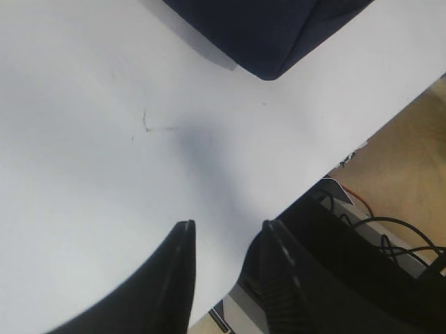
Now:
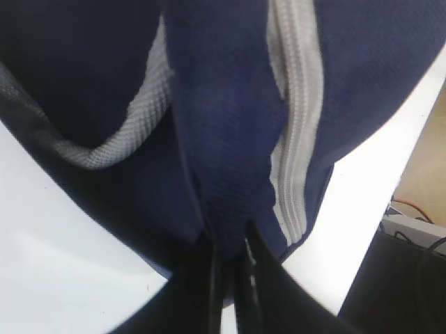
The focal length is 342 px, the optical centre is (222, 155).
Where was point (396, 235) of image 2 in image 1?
[342, 217]
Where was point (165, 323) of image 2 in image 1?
on the gripper
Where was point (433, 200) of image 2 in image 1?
[384, 206]
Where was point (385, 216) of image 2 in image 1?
[338, 200]
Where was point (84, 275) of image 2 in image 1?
[82, 116]
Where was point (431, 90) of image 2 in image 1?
[423, 84]
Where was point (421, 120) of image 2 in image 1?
[403, 104]
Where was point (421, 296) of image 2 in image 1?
[339, 267]
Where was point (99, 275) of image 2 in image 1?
[94, 121]
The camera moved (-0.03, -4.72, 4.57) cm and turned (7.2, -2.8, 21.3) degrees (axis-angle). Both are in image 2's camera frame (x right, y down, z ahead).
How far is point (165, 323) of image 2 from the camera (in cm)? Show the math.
In image 1: it moves with the camera, so can't triangulate
Depth by eye: about 6.2 cm
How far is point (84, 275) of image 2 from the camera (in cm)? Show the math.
In image 1: (82, 116)
Lens distortion: small
Without the rotation = (82, 116) rotated by (-7.2, 2.8, -21.3) degrees = (104, 208)
Parallax in y = 208 - 275 = -67 px
Pixels from centre = 208 - 155 = 53 px
Depth = (focal length * move down - pixels from centre * move ahead) / parallax = (342 * (-4.72) - 53 * 4.57) / (-67) = (-1614.24 - 242.21) / (-67) = -1856.45 / (-67) = 27.7 cm
